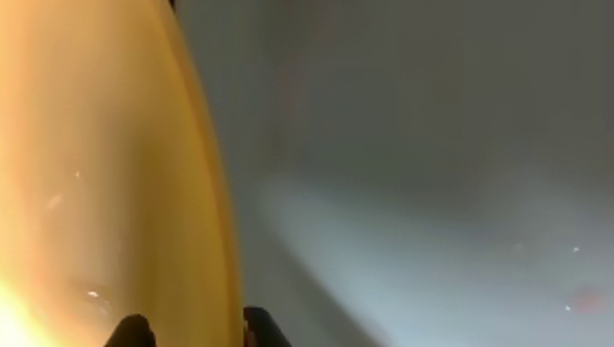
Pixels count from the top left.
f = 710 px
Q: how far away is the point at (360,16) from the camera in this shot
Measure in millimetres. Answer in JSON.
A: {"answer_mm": 119}
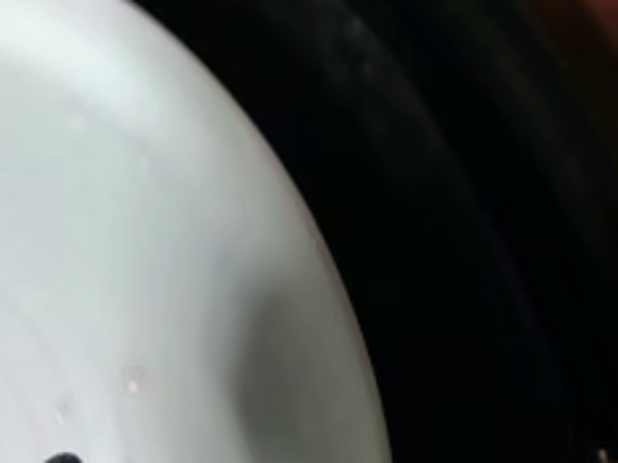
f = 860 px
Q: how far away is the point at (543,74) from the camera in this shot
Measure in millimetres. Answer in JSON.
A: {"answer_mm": 114}
